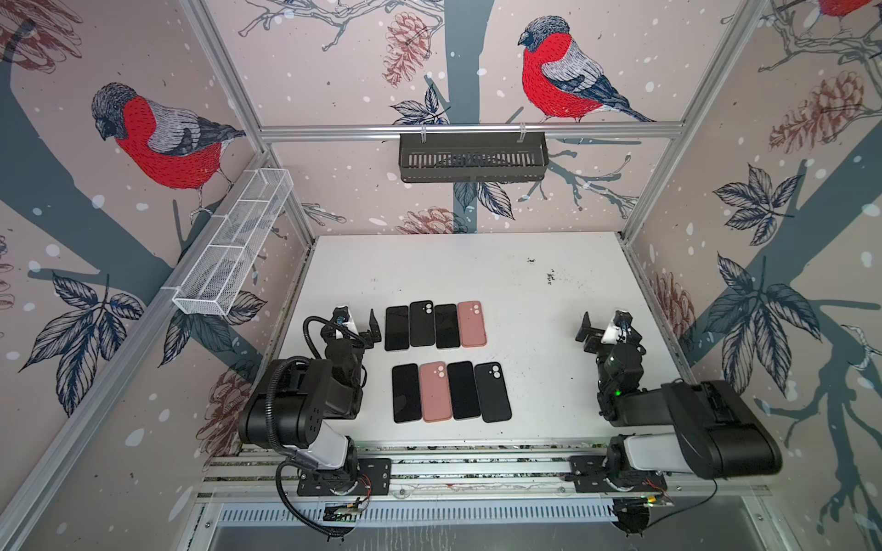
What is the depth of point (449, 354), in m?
0.944
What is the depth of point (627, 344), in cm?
70.7
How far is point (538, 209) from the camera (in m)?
1.220
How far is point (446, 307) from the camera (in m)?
1.042
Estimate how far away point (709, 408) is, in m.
0.505
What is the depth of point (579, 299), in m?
1.085
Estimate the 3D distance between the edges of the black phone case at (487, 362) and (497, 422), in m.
0.149
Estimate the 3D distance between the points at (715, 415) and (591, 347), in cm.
33.1
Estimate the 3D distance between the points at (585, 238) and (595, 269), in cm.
15.2
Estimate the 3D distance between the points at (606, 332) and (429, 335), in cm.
47.2
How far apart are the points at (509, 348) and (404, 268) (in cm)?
45.1
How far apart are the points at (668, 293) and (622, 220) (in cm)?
32.3
